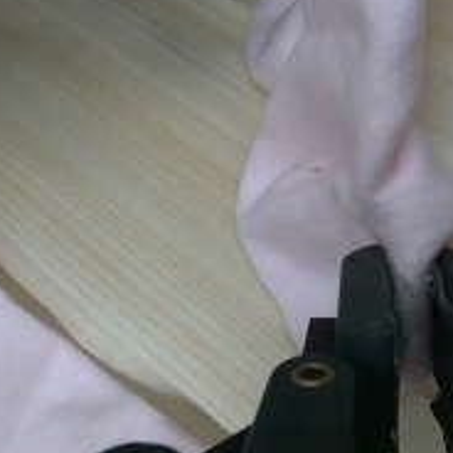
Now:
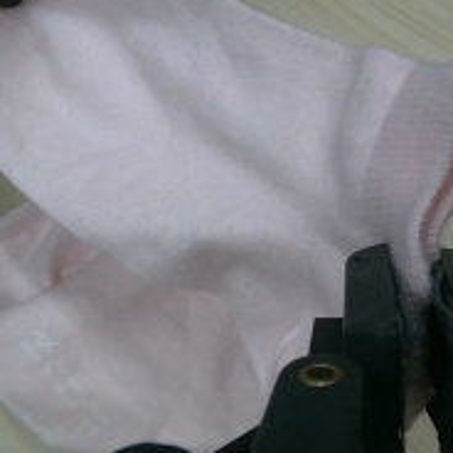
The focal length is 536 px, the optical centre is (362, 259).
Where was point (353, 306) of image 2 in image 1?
on the gripper
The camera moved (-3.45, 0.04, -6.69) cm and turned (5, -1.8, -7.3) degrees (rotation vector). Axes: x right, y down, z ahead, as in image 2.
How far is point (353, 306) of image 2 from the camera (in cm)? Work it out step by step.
Same point in image 1: it moves with the camera, so can't triangulate
Depth by eye ≈ 8.2 cm
